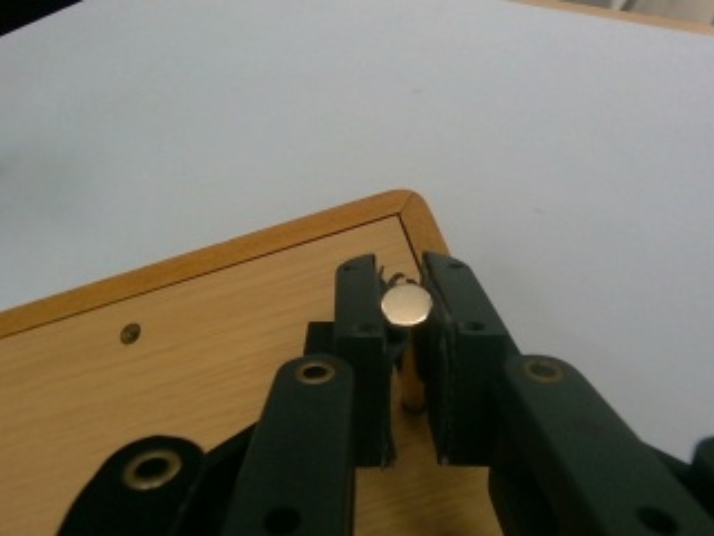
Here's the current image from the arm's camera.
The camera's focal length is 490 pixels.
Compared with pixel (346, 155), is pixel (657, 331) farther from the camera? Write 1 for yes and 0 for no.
0

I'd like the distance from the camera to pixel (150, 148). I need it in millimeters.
267

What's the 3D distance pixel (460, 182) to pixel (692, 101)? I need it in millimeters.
134

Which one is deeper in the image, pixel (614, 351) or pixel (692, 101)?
pixel (692, 101)

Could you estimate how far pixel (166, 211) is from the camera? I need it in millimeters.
234

